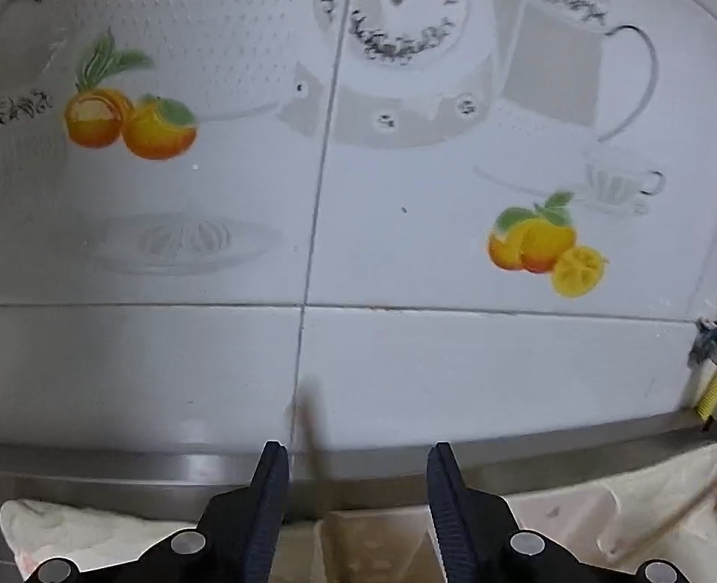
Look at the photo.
Straight-line distance, the spot at column 395, row 537 to the blurred chopstick located at column 310, row 432? Roughly is fine. Don't use digits.
=> Four inches
depth from camera for the blurred chopstick located at column 310, row 432
Roughly is fine. Don't use digits.
=> Eleven inches
How far from the camera would you say the spot at column 22, row 190 is? Roughly is fine. Don't use digits.
=> Seven inches
